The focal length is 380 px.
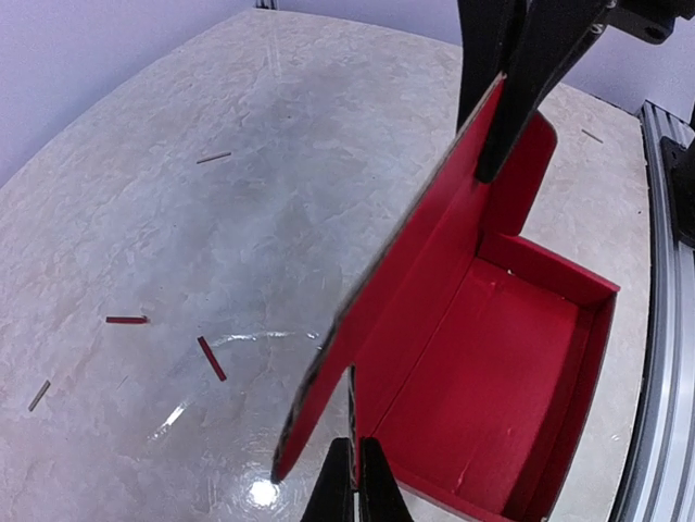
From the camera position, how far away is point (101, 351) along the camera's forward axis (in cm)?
24.1

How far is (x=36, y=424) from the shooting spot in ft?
0.667

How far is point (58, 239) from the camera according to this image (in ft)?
0.985

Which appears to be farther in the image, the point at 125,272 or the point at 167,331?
the point at 125,272

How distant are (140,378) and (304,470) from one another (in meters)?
0.129

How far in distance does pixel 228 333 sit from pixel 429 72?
0.396 m

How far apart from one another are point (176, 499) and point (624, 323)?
0.346m

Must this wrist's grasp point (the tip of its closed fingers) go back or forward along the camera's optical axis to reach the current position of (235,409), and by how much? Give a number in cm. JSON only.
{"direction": "forward", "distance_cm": 12.8}

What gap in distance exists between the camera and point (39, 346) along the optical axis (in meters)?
0.239

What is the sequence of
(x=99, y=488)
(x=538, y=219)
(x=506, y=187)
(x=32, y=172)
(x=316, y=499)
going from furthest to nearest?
(x=32, y=172), (x=538, y=219), (x=99, y=488), (x=506, y=187), (x=316, y=499)

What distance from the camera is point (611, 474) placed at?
18.7 centimetres

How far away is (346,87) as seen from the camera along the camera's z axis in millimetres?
422

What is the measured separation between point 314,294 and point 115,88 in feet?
1.533

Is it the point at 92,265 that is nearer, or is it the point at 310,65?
the point at 92,265

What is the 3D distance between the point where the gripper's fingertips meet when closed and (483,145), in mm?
89

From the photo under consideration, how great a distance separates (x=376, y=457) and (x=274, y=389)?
16.3 cm

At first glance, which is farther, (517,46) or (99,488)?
(99,488)

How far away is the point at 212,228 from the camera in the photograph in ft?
0.993

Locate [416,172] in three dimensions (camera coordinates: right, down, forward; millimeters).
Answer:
(61, -81, 338)

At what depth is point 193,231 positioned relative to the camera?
0.990 feet

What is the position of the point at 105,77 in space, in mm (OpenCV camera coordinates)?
(-365, -276, 450)

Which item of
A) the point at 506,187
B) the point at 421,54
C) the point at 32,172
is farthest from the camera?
the point at 421,54

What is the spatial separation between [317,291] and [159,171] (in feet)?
0.708

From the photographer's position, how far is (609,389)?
0.221 meters

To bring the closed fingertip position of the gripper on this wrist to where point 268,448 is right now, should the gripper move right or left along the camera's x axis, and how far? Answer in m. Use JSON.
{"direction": "left", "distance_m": 0.049}

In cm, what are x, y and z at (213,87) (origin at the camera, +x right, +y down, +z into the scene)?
(-17.2, -22.0, 43.3)

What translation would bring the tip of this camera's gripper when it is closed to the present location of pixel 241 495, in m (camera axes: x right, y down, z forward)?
(-0.065, 0.087, 0.098)
